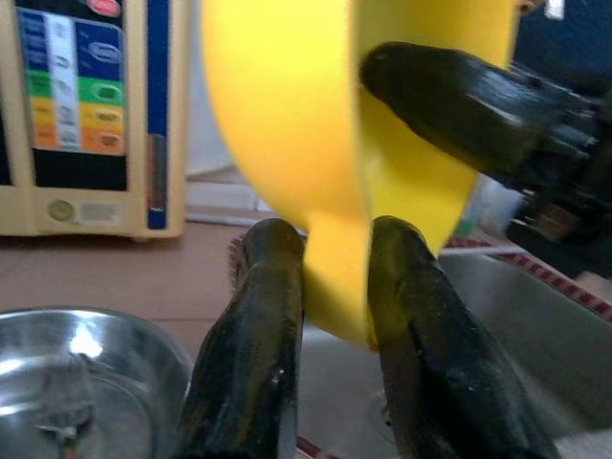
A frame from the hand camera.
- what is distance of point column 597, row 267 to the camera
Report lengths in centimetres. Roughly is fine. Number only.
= 11
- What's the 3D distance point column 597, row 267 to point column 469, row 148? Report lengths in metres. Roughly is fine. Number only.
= 0.05
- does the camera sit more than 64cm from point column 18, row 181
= no
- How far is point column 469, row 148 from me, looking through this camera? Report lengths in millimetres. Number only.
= 121
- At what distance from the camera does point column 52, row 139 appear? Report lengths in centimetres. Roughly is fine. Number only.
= 29
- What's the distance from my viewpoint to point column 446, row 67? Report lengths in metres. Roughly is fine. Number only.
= 0.13
